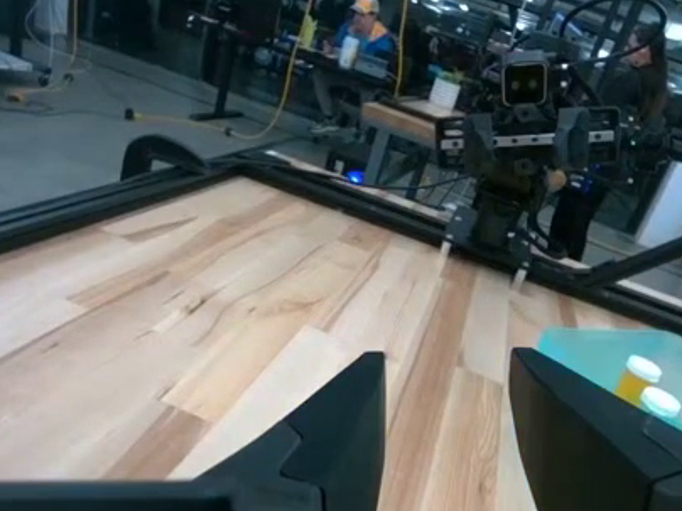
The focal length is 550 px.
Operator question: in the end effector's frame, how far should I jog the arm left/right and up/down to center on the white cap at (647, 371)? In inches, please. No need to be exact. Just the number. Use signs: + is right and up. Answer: 8, -7
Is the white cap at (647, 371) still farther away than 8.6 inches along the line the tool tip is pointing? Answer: Yes
